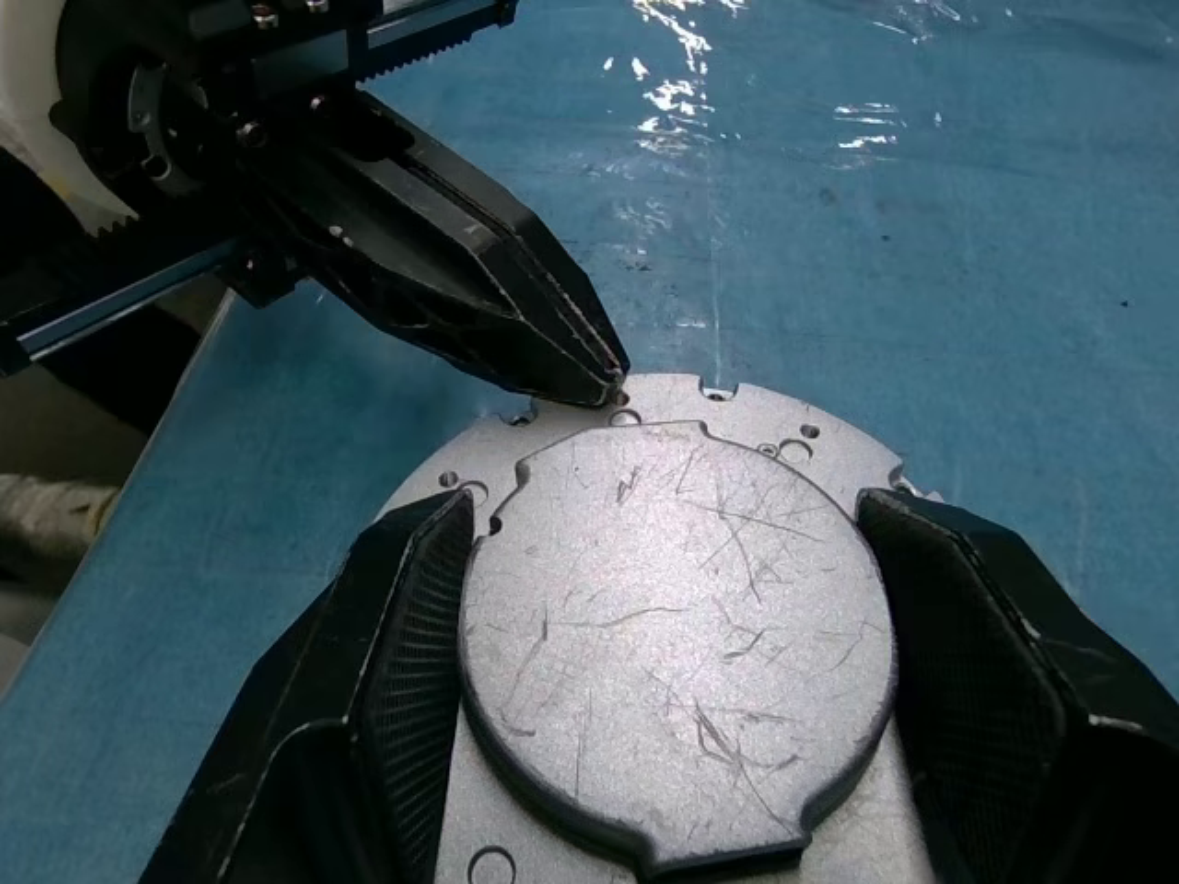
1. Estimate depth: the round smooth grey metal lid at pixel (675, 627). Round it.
8cm.
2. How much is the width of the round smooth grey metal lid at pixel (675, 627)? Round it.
5cm.
